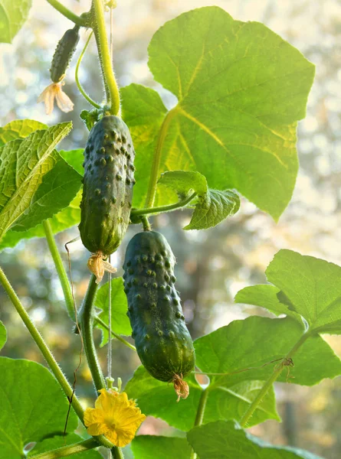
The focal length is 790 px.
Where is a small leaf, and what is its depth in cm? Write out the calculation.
Pixel: (50, 196)
Edges: (21, 230), (73, 169)
Apparent size = sqrt((73 - 21)^2 + (230 - 169)^2) = 80 px
True size ≈ 5.6 cm
Depth = focal length * true size / apparent size = 790 * 5.6 / 80 = 55.3 cm
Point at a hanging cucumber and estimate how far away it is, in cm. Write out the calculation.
Pixel: (157, 310)
Edges: (140, 232), (178, 398)
Apparent size = sqrt((178 - 140)^2 + (398 - 232)^2) = 170 px
True size ≈ 10.2 cm
Depth = focal length * true size / apparent size = 790 * 10.2 / 170 = 47.4 cm
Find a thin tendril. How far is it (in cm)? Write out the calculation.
Pixel: (82, 343)
Edges: (65, 440), (71, 241)
Apparent size = sqrt((71 - 65)^2 + (440 - 241)^2) = 199 px
True size ≈ 12.4 cm
Depth = focal length * true size / apparent size = 790 * 12.4 / 199 = 49.2 cm
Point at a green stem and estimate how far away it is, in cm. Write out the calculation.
Pixel: (89, 334)
Edges: (92, 275), (96, 391)
Apparent size = sqrt((96 - 92)^2 + (391 - 275)^2) = 116 px
True size ≈ 7.3 cm
Depth = focal length * true size / apparent size = 790 * 7.3 / 116 = 49.7 cm
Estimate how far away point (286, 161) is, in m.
0.641
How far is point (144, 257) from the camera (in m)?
0.494
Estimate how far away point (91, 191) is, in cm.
45.9
